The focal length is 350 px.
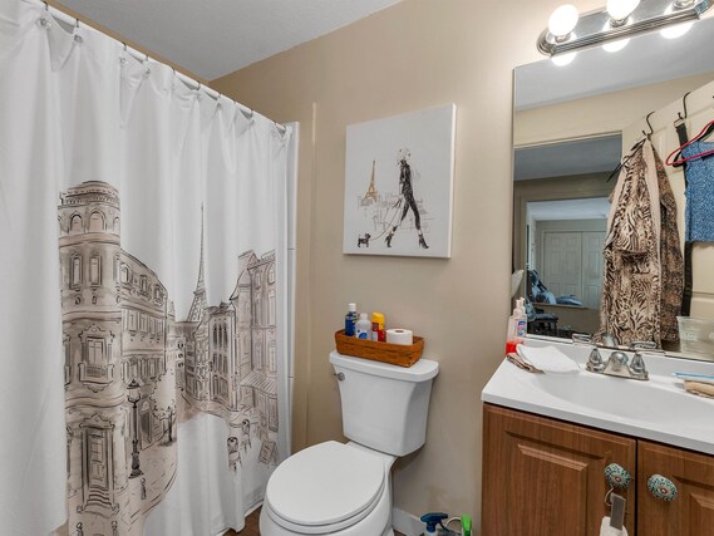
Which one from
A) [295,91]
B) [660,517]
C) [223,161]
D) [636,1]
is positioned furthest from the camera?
[295,91]

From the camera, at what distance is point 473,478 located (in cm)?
145

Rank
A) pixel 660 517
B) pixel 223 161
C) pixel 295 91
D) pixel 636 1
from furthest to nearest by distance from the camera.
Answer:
pixel 295 91 → pixel 223 161 → pixel 636 1 → pixel 660 517

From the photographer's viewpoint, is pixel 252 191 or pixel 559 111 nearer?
pixel 559 111

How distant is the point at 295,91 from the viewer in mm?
1944

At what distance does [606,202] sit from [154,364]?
5.69 ft

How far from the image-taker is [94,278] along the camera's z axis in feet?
3.75

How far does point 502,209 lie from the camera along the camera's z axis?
54.5 inches

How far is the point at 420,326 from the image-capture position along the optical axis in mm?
1570

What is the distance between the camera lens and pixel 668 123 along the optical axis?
114cm

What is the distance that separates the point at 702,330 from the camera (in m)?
1.09

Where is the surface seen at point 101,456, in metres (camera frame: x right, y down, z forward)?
(-0.83, 0.61, 1.16)

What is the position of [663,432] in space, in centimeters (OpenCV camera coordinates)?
(66, 36, 76)

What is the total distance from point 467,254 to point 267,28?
1496 mm

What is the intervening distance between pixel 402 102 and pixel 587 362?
1283 millimetres

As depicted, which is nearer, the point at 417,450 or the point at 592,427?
the point at 592,427

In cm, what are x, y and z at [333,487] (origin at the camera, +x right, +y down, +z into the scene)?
(-8, 74, 121)

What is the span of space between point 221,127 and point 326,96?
59cm

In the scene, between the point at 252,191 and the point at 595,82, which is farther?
the point at 252,191

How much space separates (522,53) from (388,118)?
0.58 meters

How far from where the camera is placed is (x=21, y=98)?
0.99 m

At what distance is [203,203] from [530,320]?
1400 millimetres

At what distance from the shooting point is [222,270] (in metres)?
1.57
